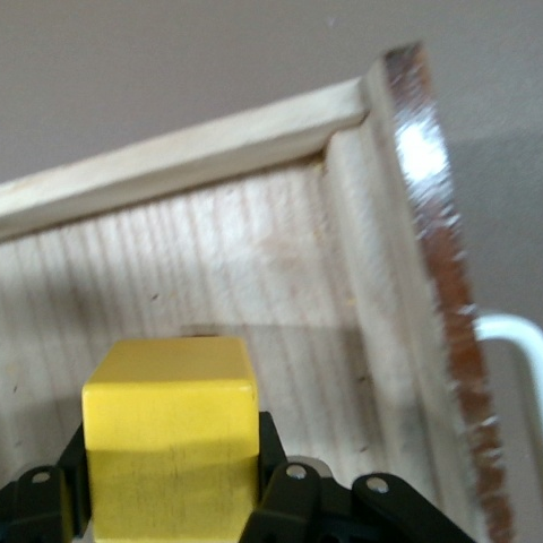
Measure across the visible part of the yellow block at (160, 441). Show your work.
Actual size ≈ 4.8 cm
Edge pixels: (84, 444), (259, 438)
Apparent size = sqrt((259 - 84)^2 + (444 - 438)^2) = 175 px
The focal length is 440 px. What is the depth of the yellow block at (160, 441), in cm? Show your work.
Depth = focal length * actual size / apparent size = 440 * 4.8 / 175 = 12.1 cm
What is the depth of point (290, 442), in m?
0.184
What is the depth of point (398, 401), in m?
0.156
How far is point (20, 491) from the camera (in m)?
0.108
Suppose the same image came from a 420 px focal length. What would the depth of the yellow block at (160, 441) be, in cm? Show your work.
Depth = focal length * actual size / apparent size = 420 * 4.8 / 175 = 11.5 cm
